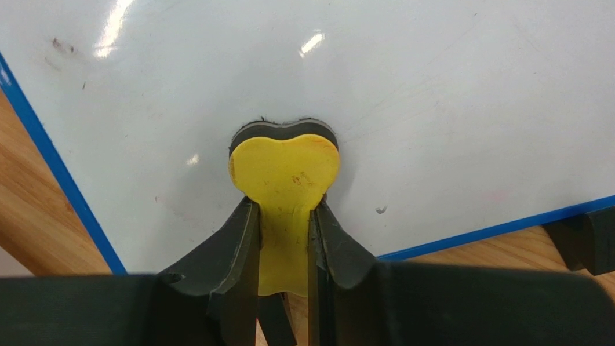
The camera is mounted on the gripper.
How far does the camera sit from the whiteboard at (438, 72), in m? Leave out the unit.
0.137
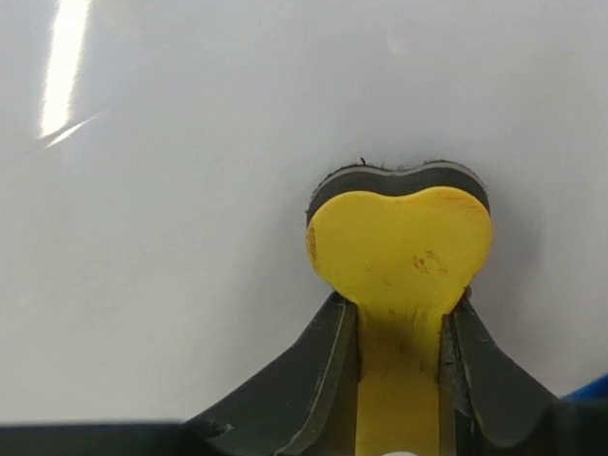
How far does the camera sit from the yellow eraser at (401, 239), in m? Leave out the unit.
0.124
